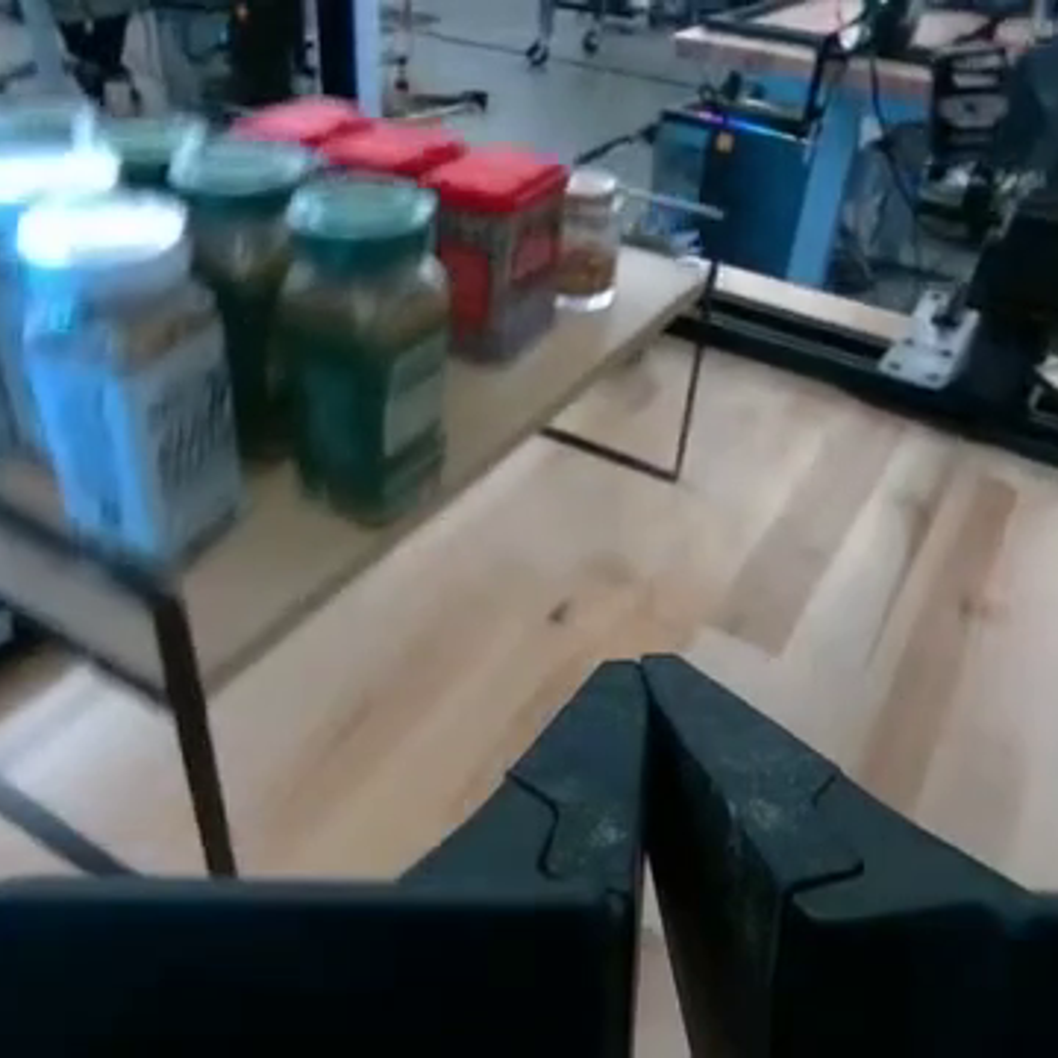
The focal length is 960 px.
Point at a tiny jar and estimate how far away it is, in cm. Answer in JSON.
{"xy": [127, 357], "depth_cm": 26.2}
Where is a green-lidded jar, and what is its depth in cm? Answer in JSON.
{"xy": [362, 324], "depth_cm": 29.2}
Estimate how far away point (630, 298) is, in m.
0.52
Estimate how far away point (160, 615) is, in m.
0.25
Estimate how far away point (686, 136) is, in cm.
258.3
